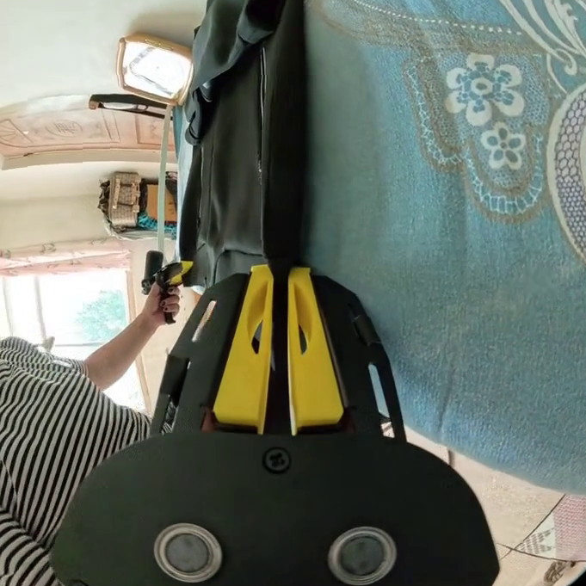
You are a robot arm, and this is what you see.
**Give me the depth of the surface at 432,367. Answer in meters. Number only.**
0.100

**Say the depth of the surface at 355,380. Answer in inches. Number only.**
2.8

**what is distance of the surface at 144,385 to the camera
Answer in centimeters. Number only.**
306.7

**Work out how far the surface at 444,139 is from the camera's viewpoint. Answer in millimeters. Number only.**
84

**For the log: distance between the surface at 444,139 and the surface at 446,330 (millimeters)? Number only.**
85

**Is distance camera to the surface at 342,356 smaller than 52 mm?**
No.

